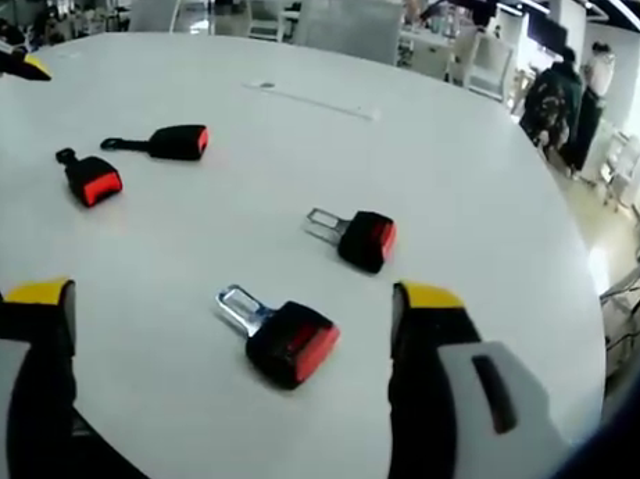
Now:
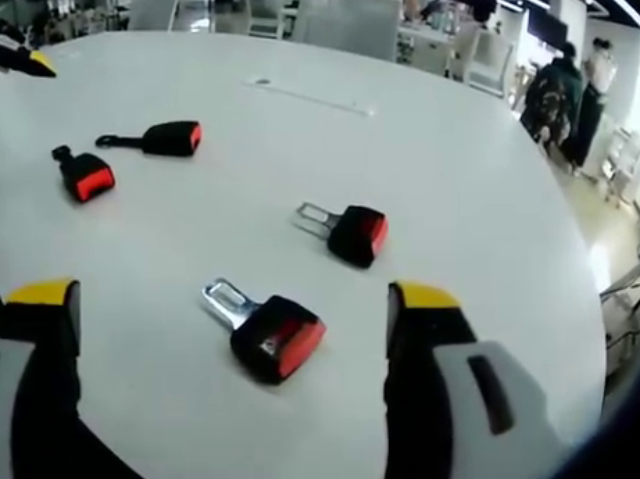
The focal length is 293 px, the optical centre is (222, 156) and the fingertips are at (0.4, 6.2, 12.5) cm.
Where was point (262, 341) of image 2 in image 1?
[280, 348]
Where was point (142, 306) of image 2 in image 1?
[153, 312]
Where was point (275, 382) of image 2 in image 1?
[290, 387]
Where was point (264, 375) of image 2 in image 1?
[279, 380]
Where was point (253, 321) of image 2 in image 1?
[268, 327]
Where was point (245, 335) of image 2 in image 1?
[260, 341]
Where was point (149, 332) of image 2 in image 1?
[161, 339]
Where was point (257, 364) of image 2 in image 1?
[273, 370]
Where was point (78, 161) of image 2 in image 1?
[83, 164]
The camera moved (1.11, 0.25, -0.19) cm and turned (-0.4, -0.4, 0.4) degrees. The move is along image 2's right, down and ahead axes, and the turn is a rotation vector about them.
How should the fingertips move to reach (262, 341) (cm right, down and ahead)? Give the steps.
In image 1: (280, 348)
Lens distortion: too large to triangulate
Depth by eye ~ 14.4 cm
Right of the camera ~ 2.3 cm
Down from the camera ~ 10.7 cm
Offset = (right, down, depth) - fingertips = (2.3, 10.7, 14.4) - (0.4, 6.2, 12.5) = (1.9, 4.5, 1.9) cm
Would the fingertips close on that exact spot? no
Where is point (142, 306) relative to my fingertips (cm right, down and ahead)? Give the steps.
In image 1: (153, 312)
Lens distortion: too large to triangulate
Depth by eye ~ 19.4 cm
Right of the camera ~ -6.0 cm
Down from the camera ~ 11.2 cm
Offset = (right, down, depth) - fingertips = (-6.0, 11.2, 19.4) - (0.4, 6.2, 12.5) = (-6.4, 5.0, 6.9) cm
Would the fingertips close on that exact spot? no
